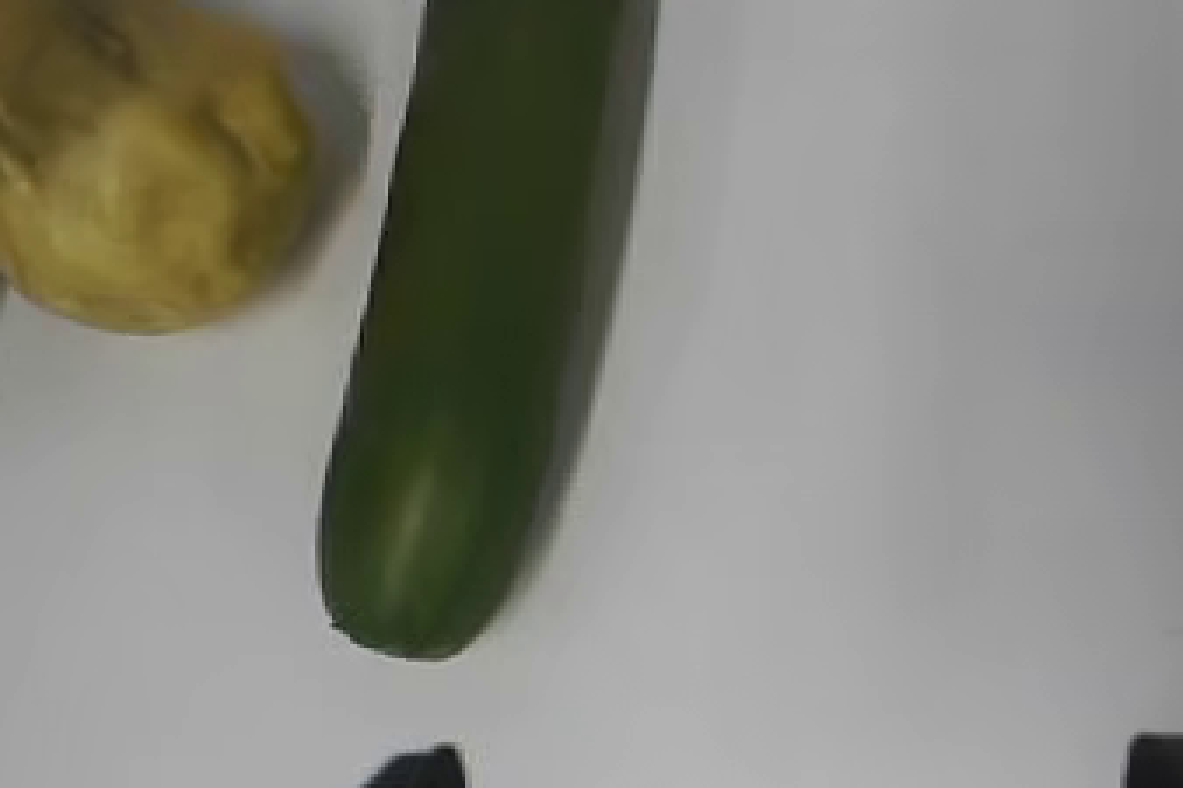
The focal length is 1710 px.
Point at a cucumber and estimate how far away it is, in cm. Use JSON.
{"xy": [477, 218], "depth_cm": 32.7}
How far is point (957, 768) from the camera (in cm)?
33.3
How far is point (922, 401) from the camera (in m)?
0.347
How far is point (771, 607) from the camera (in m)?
0.344
